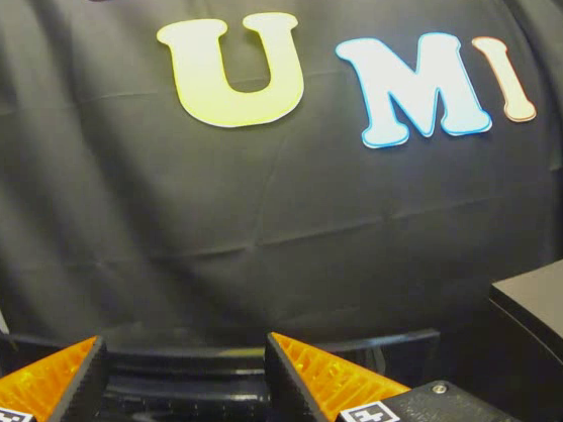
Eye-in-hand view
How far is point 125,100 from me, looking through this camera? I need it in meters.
0.589 m.
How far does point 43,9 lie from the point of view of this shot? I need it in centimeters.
51.2 cm.
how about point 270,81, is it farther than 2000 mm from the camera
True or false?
False.
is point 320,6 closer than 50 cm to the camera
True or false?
False.
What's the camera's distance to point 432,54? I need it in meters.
0.687 m.
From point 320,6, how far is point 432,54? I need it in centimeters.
30.9 cm.
